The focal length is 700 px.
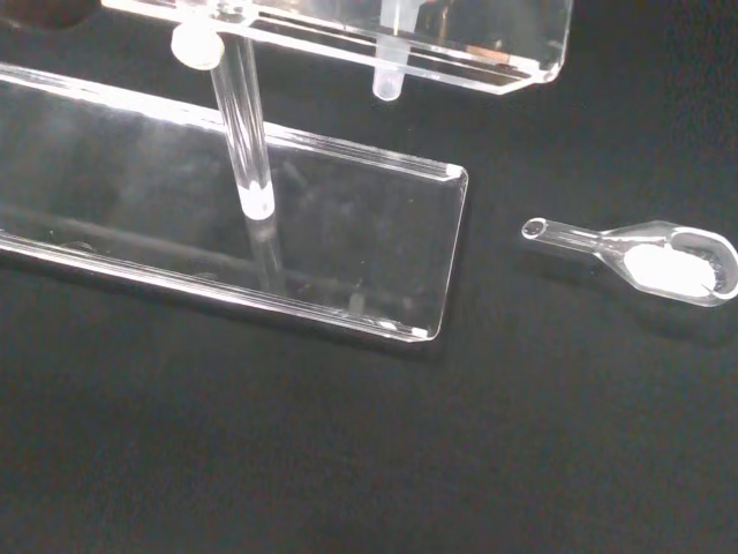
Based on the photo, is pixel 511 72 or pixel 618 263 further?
pixel 618 263

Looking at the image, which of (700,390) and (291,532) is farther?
(700,390)

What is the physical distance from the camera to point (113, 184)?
0.354m

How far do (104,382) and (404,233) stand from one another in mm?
157

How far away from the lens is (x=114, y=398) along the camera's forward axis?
0.315 meters

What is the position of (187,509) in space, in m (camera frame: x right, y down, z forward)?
(-0.078, 0.098, 0.300)

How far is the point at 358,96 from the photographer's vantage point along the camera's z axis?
386 millimetres

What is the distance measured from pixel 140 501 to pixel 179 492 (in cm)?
1.6

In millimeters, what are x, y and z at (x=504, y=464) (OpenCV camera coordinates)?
(59, 84, 317)

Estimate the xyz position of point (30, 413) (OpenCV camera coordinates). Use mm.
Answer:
(-149, 59, 310)

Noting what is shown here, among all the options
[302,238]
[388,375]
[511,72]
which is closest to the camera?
[511,72]

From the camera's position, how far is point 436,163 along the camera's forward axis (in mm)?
372

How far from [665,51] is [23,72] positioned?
1.172ft

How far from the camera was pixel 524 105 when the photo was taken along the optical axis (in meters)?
0.391

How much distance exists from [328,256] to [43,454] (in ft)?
0.501

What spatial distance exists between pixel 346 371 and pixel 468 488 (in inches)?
2.96

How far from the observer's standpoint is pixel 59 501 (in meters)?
0.298

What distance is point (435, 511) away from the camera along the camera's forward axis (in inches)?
12.08

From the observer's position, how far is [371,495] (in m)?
0.307

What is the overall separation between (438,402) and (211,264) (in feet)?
0.416

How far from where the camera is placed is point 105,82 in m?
0.377

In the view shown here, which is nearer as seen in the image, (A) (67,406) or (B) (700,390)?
(A) (67,406)

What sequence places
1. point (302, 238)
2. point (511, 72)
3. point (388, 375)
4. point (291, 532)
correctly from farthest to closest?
point (302, 238)
point (388, 375)
point (291, 532)
point (511, 72)
